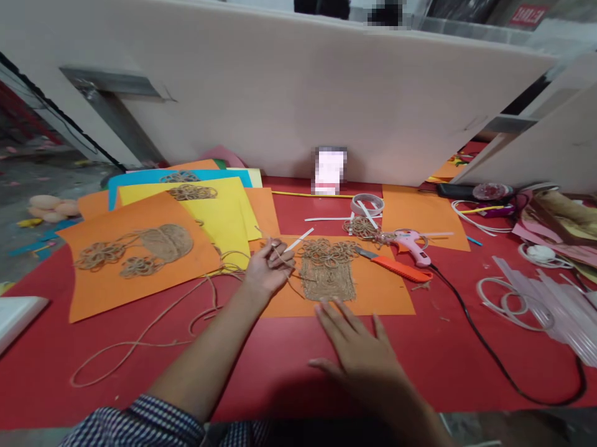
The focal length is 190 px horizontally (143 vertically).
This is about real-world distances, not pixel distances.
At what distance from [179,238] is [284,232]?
0.203m

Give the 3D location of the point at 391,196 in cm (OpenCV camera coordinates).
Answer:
(28.6, -11.0, 57.1)

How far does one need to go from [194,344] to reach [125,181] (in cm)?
44.6

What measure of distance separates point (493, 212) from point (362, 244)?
43.2cm

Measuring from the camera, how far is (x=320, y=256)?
39.7cm

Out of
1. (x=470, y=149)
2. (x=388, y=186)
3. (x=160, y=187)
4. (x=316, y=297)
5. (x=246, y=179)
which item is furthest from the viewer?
(x=470, y=149)

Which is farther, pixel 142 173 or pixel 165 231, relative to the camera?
pixel 142 173

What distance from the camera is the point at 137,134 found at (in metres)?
0.507

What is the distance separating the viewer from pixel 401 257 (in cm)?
40.3

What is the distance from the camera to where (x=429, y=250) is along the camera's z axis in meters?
0.424

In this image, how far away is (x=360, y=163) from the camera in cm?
54.4

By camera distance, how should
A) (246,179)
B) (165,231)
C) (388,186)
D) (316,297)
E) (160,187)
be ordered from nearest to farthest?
(316,297), (165,231), (160,187), (246,179), (388,186)

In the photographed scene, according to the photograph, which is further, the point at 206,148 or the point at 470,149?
the point at 470,149

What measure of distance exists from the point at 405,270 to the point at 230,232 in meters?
0.371

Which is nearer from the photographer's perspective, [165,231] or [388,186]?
[165,231]

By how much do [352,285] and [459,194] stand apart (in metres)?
0.518

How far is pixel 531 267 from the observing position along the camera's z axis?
1.278 ft

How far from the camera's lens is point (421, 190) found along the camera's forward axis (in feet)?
1.996

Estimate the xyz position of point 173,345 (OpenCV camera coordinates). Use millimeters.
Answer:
(-173, 227, 291)

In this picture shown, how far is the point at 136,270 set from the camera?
14.47 inches

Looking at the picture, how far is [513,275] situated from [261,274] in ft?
1.740

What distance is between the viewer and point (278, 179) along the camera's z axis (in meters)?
0.617

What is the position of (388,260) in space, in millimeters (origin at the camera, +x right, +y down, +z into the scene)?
(190, 102, 390)
